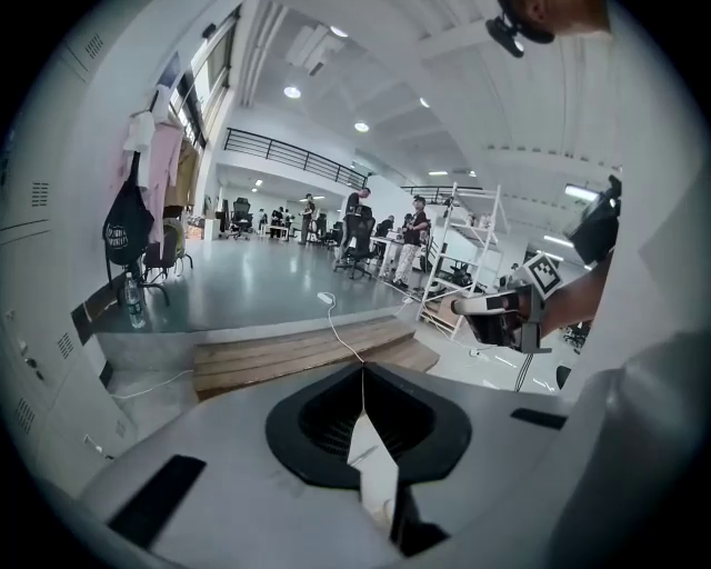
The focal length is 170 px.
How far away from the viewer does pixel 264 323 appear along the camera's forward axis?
1027 millimetres

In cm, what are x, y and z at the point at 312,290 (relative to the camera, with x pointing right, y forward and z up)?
(-48.7, 176.7, -6.6)

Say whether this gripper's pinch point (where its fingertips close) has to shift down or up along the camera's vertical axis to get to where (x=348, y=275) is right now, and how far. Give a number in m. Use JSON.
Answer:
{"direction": "up", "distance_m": 0.206}

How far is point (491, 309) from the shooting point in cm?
21.0

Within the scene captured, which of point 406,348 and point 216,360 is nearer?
point 216,360

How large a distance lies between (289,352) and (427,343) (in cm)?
146.9

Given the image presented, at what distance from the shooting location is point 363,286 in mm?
2313

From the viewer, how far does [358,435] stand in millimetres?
745

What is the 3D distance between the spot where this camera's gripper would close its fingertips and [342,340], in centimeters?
118.7

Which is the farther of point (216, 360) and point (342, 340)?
point (342, 340)

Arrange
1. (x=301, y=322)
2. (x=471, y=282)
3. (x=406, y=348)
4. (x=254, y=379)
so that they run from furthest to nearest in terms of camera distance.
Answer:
(x=471, y=282) → (x=406, y=348) → (x=301, y=322) → (x=254, y=379)

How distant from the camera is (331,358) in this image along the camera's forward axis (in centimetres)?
102.9

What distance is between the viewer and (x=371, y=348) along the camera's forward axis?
48.70 inches

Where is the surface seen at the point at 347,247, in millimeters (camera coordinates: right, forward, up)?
(-176, 2670, 603)

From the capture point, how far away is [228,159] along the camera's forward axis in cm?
393.7

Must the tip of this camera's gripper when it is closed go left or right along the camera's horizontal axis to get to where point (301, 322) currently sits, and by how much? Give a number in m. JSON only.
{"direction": "left", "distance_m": 0.423}

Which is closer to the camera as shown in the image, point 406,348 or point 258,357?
point 258,357

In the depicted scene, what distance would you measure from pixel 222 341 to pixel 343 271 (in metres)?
2.159

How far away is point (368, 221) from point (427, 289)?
1.348 meters

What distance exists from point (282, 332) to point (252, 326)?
0.713ft

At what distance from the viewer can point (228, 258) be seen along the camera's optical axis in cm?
221.0

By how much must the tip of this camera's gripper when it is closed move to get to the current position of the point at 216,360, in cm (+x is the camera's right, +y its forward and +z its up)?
(-79.6, 61.1, -37.0)

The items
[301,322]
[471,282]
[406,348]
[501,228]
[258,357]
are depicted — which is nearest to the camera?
[258,357]

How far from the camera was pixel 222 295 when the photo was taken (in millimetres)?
1202

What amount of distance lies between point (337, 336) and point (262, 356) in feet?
1.822

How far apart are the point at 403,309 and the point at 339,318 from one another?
938 mm

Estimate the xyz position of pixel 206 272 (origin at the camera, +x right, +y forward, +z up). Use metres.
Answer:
(-1.704, 1.504, 0.131)
